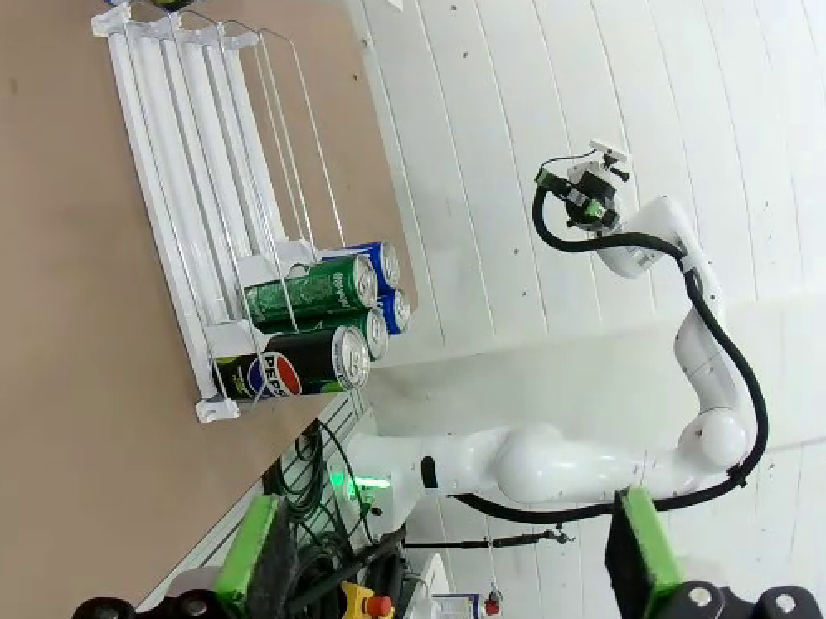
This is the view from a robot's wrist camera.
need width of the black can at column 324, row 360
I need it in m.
0.052 m.
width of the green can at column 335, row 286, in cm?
4.2 cm.
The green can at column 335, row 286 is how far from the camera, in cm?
54.3 cm.
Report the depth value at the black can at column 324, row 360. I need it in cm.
48.5 cm.
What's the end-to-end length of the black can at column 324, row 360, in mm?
137 mm.
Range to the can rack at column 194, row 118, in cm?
56.5 cm.
